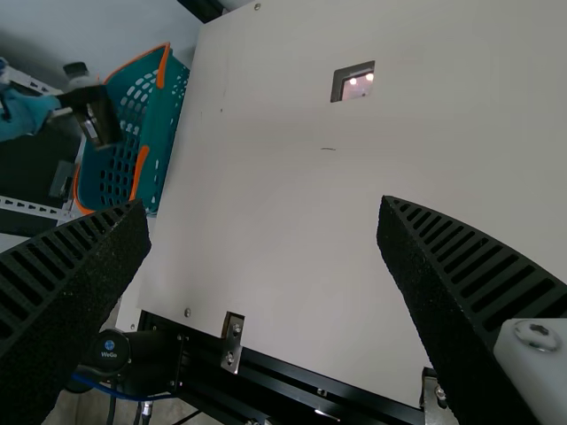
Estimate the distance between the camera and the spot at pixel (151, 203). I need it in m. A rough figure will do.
0.69 m
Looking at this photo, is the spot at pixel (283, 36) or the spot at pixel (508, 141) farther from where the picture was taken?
the spot at pixel (283, 36)
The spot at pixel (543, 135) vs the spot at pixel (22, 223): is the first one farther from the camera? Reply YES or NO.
NO
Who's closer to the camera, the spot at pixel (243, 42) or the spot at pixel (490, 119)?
the spot at pixel (490, 119)
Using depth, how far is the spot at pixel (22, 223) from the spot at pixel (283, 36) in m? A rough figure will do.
1.08 m
